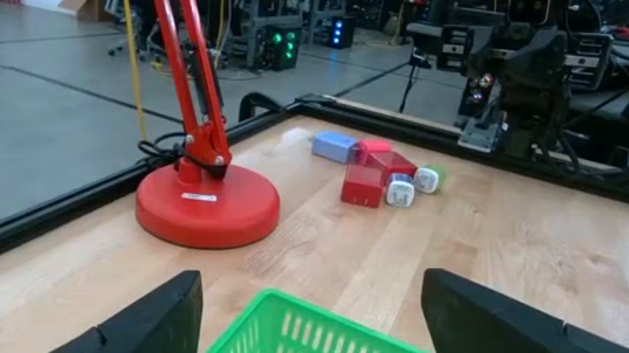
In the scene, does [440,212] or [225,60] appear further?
[225,60]

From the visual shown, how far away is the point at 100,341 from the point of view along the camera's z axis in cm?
6.5

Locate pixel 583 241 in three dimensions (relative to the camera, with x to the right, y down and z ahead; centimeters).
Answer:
(30.3, 7.5, 53.0)

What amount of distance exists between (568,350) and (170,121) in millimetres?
3311

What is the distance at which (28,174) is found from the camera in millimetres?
2102

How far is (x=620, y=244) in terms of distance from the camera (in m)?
0.538

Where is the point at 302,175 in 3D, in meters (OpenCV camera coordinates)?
(-0.018, 0.000, 0.571)

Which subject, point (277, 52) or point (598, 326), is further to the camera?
point (277, 52)

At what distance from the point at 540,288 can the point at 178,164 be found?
36.6 cm

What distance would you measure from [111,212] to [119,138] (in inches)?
98.06

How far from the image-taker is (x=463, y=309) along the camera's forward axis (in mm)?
89

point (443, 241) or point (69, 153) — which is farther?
point (69, 153)

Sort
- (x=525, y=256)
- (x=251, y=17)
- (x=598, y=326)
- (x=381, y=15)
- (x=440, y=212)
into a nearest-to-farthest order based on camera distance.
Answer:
(x=598, y=326) < (x=525, y=256) < (x=440, y=212) < (x=251, y=17) < (x=381, y=15)

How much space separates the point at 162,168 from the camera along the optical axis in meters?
0.459

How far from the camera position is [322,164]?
615mm

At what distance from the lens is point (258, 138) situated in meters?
0.664

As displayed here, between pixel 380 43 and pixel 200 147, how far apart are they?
6702 millimetres

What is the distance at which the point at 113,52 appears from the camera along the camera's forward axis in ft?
15.214

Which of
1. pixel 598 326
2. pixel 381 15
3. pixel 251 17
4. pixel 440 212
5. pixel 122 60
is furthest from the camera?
pixel 381 15

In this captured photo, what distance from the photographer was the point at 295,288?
1.191 ft

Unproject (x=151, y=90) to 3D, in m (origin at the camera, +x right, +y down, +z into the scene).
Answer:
(-1.406, -0.736, 3.737)

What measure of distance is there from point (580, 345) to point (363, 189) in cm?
44.5

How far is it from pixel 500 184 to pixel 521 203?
56mm
